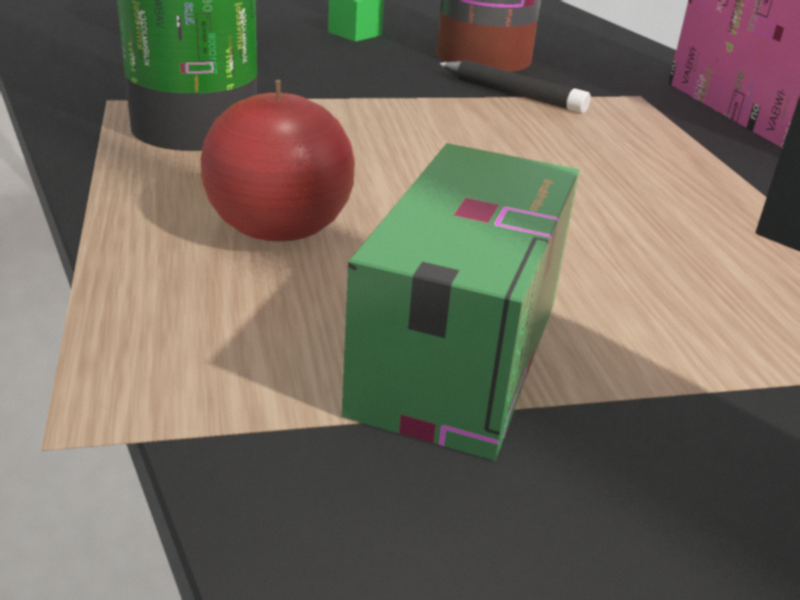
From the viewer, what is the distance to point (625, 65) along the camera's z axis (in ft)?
2.67

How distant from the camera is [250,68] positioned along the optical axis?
1.913 ft

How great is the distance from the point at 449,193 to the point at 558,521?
14.3 centimetres

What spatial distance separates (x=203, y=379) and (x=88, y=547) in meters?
1.02

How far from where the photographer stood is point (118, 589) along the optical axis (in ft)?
3.99

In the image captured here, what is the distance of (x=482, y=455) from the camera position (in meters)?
0.35

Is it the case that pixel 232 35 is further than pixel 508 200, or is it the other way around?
pixel 232 35

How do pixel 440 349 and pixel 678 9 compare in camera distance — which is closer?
pixel 440 349

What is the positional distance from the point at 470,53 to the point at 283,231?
37.6 centimetres

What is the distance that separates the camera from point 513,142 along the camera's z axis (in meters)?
0.63

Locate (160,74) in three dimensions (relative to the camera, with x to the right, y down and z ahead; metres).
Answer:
(-0.152, -0.143, 0.555)

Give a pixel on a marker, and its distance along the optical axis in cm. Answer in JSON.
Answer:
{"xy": [520, 85], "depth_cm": 70.9}

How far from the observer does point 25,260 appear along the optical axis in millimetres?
1928

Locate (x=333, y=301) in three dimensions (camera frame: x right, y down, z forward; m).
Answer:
(-0.033, 0.001, 0.439)

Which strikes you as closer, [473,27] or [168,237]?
[168,237]

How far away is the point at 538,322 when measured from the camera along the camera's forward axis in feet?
1.27

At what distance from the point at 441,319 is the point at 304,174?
15.2 centimetres

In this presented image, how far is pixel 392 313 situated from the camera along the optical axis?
328 mm
